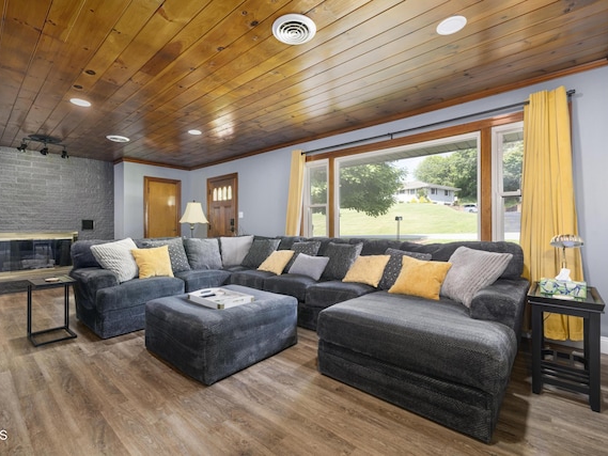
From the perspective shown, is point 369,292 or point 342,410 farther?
point 369,292

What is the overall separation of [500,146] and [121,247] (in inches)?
166

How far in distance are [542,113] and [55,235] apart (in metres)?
7.16

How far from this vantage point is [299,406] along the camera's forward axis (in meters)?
1.83

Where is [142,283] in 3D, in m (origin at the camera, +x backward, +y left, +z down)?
(-3.19, 1.72, 0.59)

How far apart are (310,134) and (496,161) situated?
242cm

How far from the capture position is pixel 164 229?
648 centimetres

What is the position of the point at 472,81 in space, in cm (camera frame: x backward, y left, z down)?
(-293, -157, -136)

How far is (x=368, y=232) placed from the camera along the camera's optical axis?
15.0 feet

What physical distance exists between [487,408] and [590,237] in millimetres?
2069

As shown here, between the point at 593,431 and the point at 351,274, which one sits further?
the point at 351,274

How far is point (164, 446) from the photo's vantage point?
146 cm

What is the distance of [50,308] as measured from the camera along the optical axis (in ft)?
12.7

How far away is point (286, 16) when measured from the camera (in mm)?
1902

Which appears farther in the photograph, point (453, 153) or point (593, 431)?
point (453, 153)

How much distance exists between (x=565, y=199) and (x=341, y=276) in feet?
6.86

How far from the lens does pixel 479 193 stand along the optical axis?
10.8 feet

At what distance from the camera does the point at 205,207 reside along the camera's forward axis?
6.50 metres

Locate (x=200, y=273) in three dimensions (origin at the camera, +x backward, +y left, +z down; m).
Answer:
(-3.84, 1.32, 0.58)

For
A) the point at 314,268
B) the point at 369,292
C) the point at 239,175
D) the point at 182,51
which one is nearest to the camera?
the point at 182,51

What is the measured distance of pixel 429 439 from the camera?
1567mm

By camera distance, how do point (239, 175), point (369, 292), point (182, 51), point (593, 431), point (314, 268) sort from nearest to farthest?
point (593, 431), point (182, 51), point (369, 292), point (314, 268), point (239, 175)

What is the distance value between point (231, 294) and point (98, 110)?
266 centimetres
